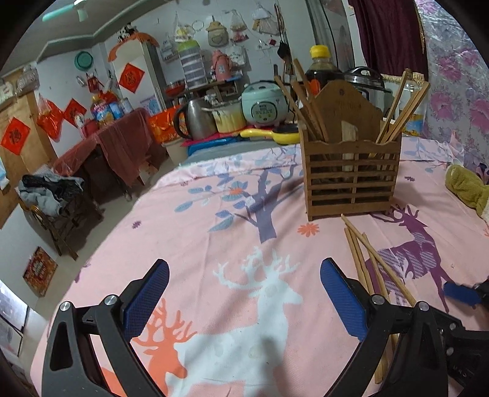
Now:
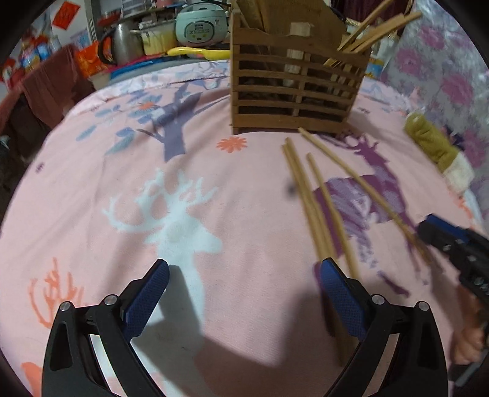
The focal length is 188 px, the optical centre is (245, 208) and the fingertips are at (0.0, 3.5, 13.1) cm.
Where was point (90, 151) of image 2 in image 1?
[192, 224]
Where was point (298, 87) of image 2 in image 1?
[353, 181]
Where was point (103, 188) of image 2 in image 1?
[211, 256]
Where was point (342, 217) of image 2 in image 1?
[384, 279]
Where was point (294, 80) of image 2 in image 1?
[350, 176]
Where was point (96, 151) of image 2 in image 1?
[198, 225]
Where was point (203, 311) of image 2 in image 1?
[285, 340]
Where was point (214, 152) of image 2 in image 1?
[296, 236]
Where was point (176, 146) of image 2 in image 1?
[268, 230]
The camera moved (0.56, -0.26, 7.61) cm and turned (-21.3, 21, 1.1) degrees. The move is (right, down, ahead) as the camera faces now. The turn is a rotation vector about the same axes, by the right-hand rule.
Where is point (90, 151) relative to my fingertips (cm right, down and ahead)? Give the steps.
In image 1: (192, 224)
Lens distortion: too large to triangulate
Estimated depth ≈ 17.3 cm
Right of the camera ≈ -20.0 cm
Down from the camera ≈ -7.3 cm
From the fingertips = (right, down, depth) − fingertips = (-20.0, -7.3, 17.3) − (0.0, 3.5, 13.1) = (-20.0, -10.8, 4.2) cm
Between the fingers? no
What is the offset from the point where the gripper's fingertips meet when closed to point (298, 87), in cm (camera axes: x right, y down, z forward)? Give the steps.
In image 1: (353, 181)
Lens distortion: too large to triangulate
Estimated depth ≈ 15.8 cm
Right of the camera ≈ 5.4 cm
Down from the camera ≈ -12.4 cm
From the fingertips = (right, down, depth) − fingertips = (5.4, -12.4, 15.8) − (0.0, 3.5, 13.1) = (5.4, -15.9, 2.7) cm
Between the fingers? no
